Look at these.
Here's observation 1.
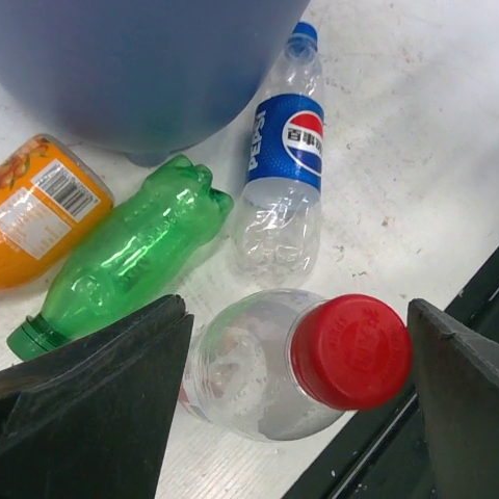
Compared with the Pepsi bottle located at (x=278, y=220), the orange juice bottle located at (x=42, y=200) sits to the left in the photo.
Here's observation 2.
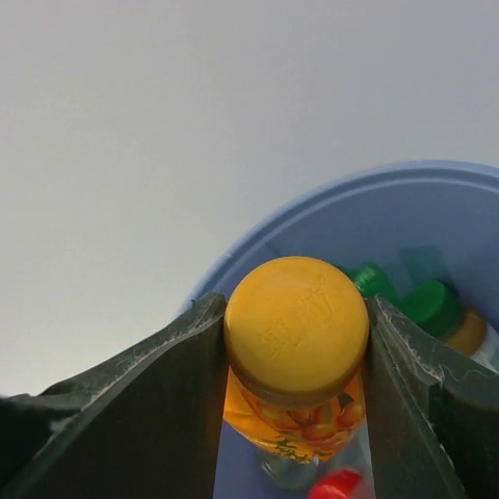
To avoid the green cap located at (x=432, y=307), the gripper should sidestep left.
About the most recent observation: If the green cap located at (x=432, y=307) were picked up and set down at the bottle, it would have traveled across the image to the left.
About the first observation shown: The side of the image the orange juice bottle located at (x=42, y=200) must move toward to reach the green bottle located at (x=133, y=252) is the right.
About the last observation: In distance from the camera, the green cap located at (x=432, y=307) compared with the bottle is farther.
